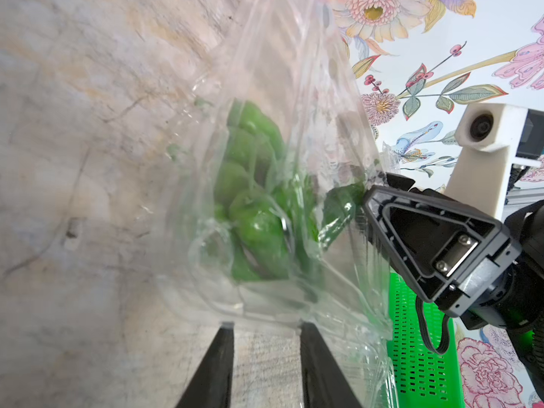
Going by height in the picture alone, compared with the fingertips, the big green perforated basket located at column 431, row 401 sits lower.
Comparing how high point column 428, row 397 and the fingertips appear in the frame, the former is lower.
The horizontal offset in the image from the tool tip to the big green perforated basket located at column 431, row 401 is 21.0 centimetres right.
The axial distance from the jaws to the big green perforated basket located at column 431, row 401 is 11.6 centimetres.
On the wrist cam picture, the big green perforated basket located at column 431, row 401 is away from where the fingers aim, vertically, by 28.1 centimetres down.
